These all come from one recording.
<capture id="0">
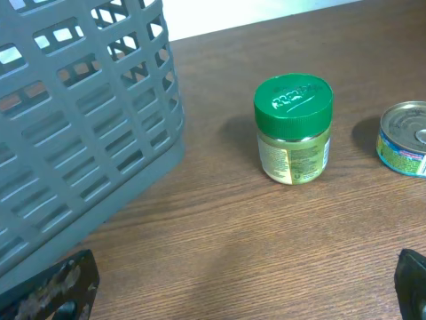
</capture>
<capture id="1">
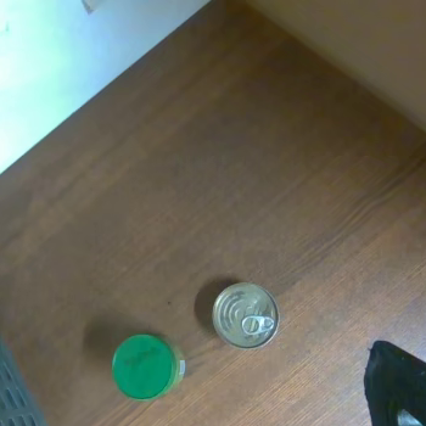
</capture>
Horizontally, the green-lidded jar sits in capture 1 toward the left.
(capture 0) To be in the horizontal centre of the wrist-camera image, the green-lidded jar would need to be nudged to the left.
